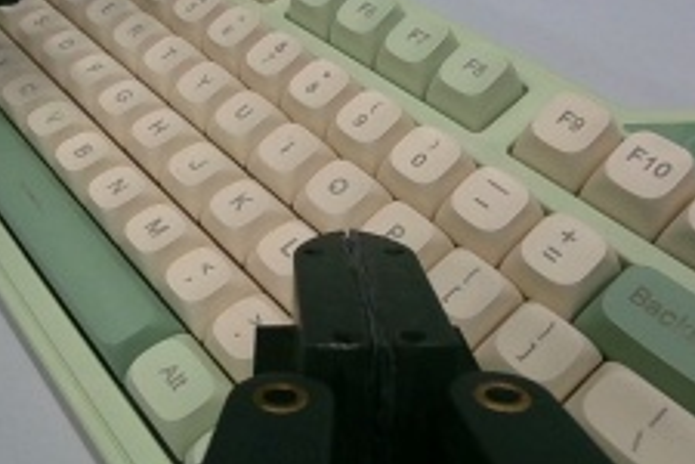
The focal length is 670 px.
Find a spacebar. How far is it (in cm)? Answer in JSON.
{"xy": [115, 307], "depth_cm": 15.1}
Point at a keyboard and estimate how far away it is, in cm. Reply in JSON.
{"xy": [214, 103], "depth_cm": 18.4}
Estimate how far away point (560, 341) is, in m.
0.126
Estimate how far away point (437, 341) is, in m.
0.074
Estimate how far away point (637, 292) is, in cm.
12.5
